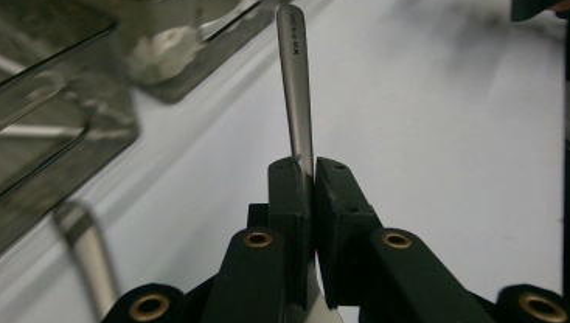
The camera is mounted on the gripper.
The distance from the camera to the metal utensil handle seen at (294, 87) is 115 mm.
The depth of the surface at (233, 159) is 217 mm.
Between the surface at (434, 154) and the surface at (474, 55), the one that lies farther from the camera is the surface at (474, 55).
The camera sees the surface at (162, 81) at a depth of 220 mm.
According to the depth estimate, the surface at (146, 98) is 237 mm from the camera.
